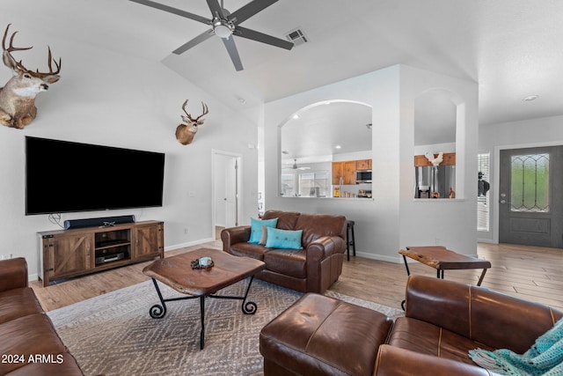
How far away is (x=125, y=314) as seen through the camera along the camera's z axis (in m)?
2.25

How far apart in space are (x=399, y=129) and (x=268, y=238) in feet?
8.75

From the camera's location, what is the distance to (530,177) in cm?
494

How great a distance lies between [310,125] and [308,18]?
11.2 feet

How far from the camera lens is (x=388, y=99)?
382 centimetres

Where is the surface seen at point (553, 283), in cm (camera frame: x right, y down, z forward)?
(346, 122, 299)

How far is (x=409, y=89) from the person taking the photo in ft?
12.3

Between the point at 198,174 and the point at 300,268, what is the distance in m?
3.39

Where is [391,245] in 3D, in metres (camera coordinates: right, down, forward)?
(1.78, 0.92, 3.79)

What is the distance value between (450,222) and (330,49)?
3.37m

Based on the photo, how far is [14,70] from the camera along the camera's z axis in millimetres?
2617

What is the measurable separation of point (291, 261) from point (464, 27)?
336 cm

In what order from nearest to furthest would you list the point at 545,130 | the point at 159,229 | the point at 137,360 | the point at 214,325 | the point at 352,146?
1. the point at 137,360
2. the point at 214,325
3. the point at 159,229
4. the point at 545,130
5. the point at 352,146

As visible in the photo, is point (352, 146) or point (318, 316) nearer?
point (318, 316)

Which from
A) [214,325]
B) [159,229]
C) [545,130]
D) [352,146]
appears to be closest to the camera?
[214,325]

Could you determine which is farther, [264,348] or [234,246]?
[234,246]

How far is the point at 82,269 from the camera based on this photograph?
10.3 ft

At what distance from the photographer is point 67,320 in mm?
2158

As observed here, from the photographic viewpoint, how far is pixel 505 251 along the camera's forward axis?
4531 millimetres

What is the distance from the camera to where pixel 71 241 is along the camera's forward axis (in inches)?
121

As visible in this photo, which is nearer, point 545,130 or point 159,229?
point 159,229

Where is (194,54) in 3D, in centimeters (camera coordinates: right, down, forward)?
(-148, -229, 402)

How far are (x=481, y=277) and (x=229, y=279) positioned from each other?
7.64ft
